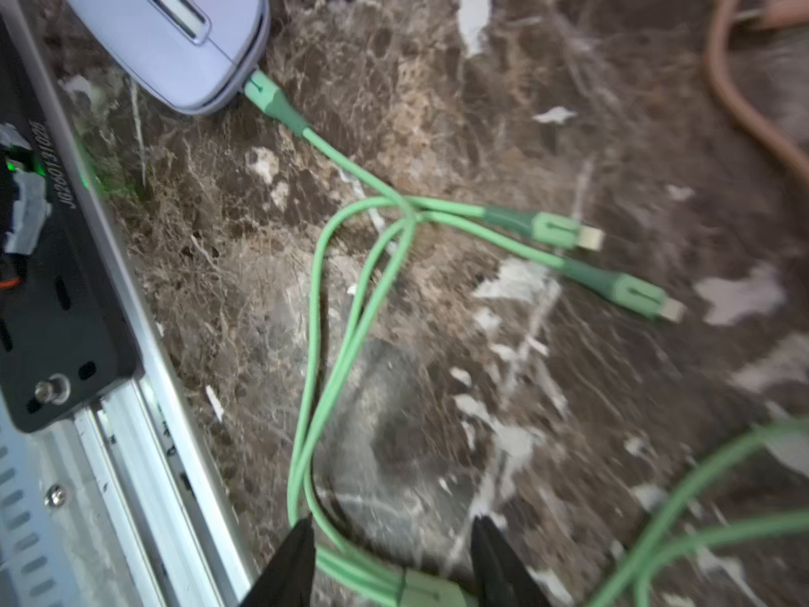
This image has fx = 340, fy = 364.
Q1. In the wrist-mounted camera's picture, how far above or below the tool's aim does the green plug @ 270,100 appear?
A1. up by 9.5cm

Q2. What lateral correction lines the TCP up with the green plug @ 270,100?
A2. left by 4.9cm

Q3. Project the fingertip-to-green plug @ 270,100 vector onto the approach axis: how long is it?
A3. 9.3cm

